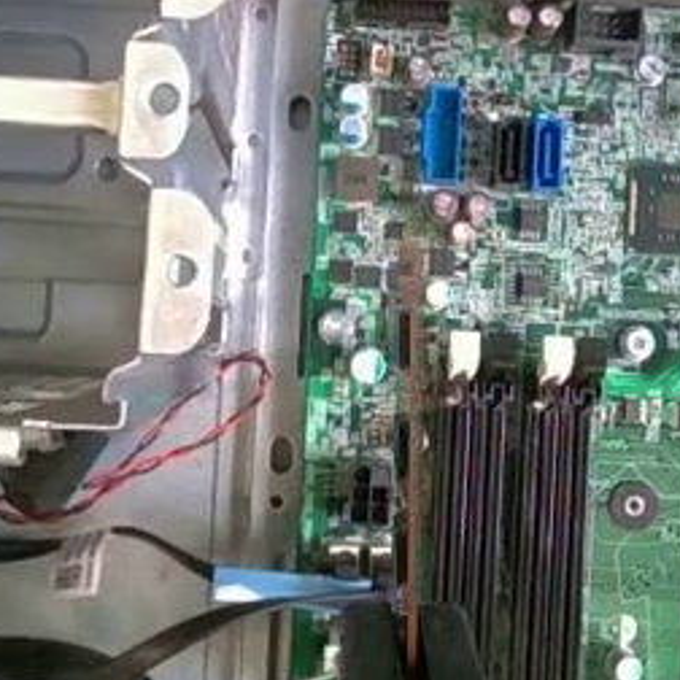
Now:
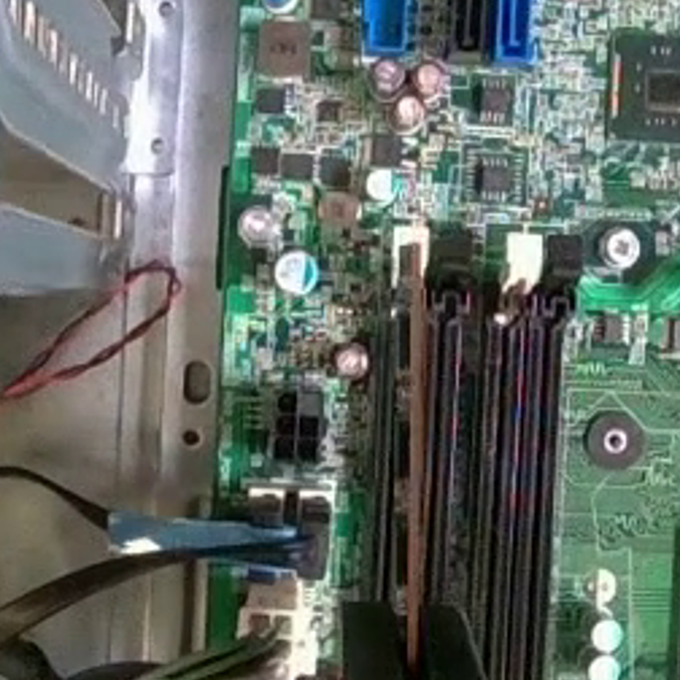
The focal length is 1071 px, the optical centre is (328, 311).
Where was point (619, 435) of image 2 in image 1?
[638, 501]
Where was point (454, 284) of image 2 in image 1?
[501, 378]
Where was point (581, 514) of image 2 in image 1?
[606, 567]
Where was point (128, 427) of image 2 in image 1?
[221, 492]
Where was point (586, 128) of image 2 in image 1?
[609, 243]
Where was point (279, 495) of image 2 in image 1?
[354, 551]
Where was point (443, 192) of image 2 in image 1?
[489, 297]
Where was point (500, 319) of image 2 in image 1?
[538, 405]
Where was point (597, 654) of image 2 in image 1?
out of view
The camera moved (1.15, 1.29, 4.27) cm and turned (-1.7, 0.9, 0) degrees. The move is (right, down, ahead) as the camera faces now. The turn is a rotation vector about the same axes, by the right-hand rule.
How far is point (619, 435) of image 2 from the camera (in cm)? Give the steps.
In image 1: (638, 501)
Lens distortion: small
With the camera's turn undone = (638, 501) rotated by (1.7, -0.9, 0) degrees = (618, 468)
Shift in y = 468 - 435 = 33 px
Pixels from centre = 468 - 311 = 157 px
Depth = (focal length * move down - pixels from centre * move ahead) / shift = (1071 * 1.29 - 157 * 4.27) / 33 = (1381.59 - 670.39) / 33 = 711.2 / 33 = 21.6 cm
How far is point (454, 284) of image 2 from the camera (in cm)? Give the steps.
In image 1: (501, 378)
Lens distortion: small
With the camera's turn undone = (501, 378) rotated by (1.7, -0.9, 0) degrees = (484, 346)
Shift in y = 346 - 284 = 62 px
Pixels from centre = 346 - 311 = 35 px
Depth = (focal length * move down - pixels from centre * move ahead) / shift = (1071 * 1.29 - 35 * 4.27) / 62 = (1381.59 - 149.45) / 62 = 1232.14 / 62 = 19.9 cm
